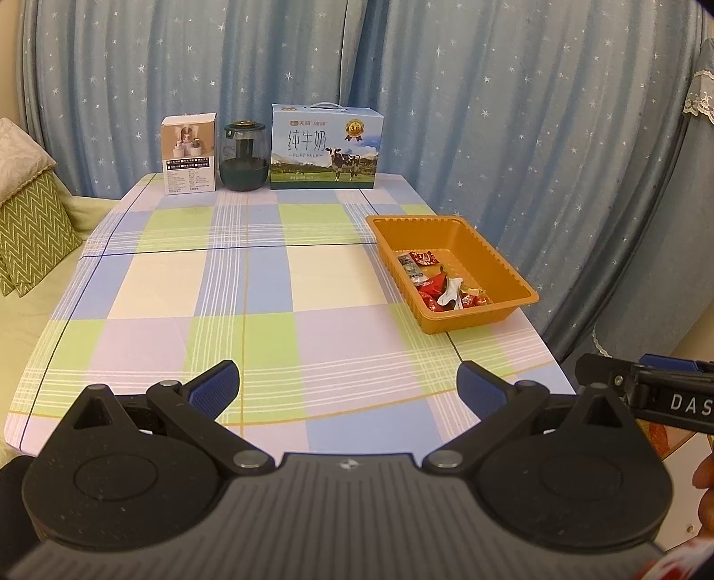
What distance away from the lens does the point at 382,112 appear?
90.8 centimetres

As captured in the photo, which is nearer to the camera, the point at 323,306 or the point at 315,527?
the point at 315,527

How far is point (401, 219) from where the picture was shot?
623 millimetres

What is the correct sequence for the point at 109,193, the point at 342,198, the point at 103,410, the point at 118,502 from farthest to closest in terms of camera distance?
the point at 109,193
the point at 342,198
the point at 103,410
the point at 118,502

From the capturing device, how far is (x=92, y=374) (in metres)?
0.333

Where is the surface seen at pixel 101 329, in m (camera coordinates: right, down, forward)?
(-0.366, 0.070, 0.394)

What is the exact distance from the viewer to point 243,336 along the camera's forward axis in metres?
0.435

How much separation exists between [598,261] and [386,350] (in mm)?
1271

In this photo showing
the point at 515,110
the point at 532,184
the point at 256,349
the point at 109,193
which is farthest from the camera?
the point at 109,193

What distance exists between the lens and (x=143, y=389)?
339mm

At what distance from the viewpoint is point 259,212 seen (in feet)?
2.318

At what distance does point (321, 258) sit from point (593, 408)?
1.793 feet

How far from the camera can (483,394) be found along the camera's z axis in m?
0.108

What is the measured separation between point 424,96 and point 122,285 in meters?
0.949

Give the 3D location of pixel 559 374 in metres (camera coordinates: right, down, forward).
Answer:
(0.328, 0.144, 0.431)

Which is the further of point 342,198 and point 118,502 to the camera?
point 342,198

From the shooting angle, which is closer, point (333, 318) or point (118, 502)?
point (118, 502)

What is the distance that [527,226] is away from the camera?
1180 millimetres

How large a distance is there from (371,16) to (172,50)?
67.1 cm

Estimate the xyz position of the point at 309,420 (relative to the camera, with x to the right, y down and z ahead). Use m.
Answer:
(-0.045, 0.154, 0.350)

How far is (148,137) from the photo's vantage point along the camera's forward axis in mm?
1005

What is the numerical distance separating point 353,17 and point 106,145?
1086 mm

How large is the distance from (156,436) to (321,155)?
81.4 cm
